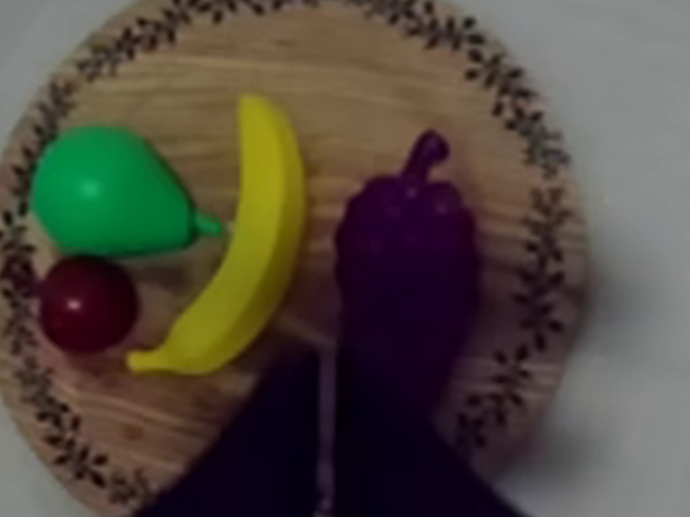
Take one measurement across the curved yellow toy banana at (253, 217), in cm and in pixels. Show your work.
True size ≈ 12.4 cm
Endpoints: (185, 372), (291, 131)
Size in pixels = √((291 - 185)² + (372 - 131)²) = 263 px
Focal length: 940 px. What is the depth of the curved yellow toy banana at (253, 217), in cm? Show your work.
Distance = focal length × true size / size in pixels = 940 × 12.4 / 263 = 44.3 cm
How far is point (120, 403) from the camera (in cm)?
43.6
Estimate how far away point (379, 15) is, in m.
0.471
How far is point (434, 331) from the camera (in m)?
0.393
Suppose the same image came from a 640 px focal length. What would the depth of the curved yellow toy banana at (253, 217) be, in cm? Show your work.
Distance = focal length × true size / size in pixels = 640 × 12.4 / 263 = 30.2 cm
